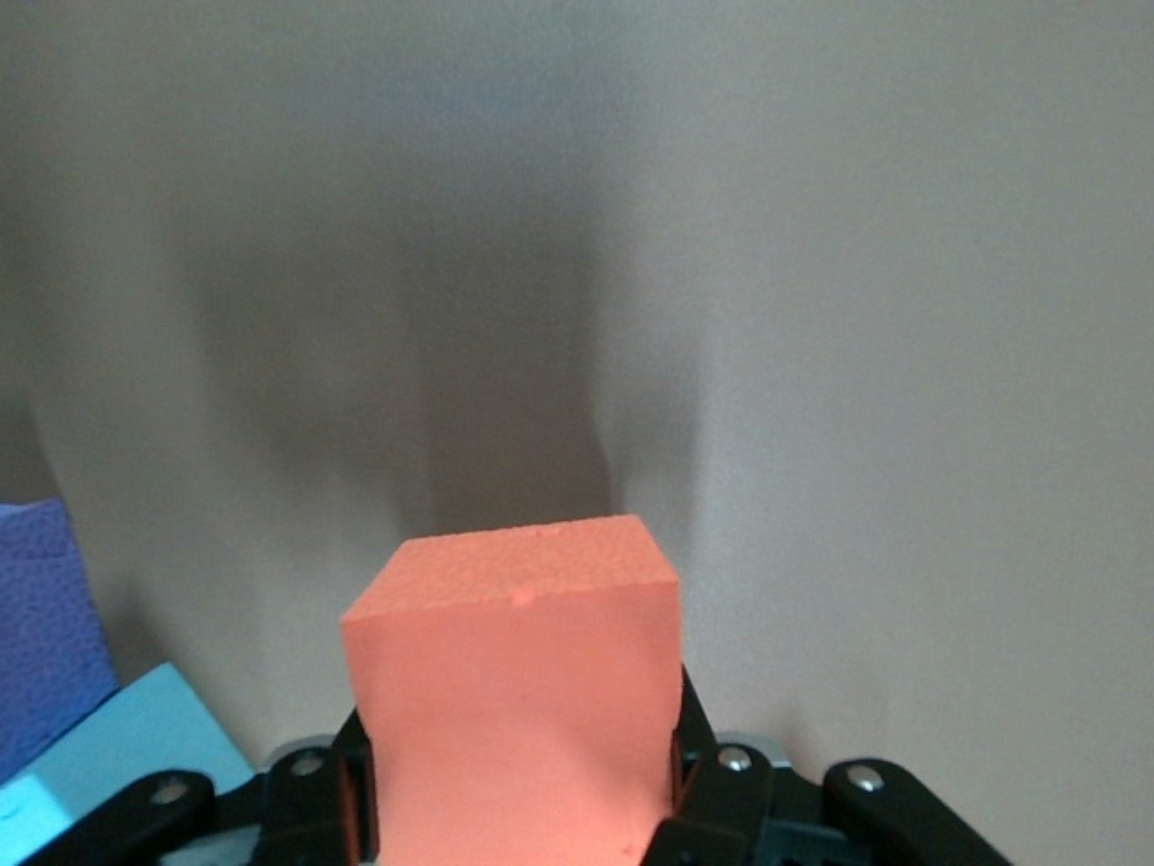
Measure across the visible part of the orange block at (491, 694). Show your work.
Actual span ≈ 5.5 cm
Opposite edges: (356, 698), (678, 689)
Apparent span = √((678 - 356)² + (698 - 689)²) = 322 px
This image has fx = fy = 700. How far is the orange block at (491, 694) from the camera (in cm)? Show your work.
Distance from the camera = focal length × actual span / apparent span = 700 × 5.5 / 322 = 12.0 cm
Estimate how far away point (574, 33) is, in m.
0.198
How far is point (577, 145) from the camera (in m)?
0.201
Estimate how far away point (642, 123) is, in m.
0.202
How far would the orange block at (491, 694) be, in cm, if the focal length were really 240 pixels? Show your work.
Distance from the camera = focal length × actual span / apparent span = 240 × 5.5 / 322 = 4.1 cm
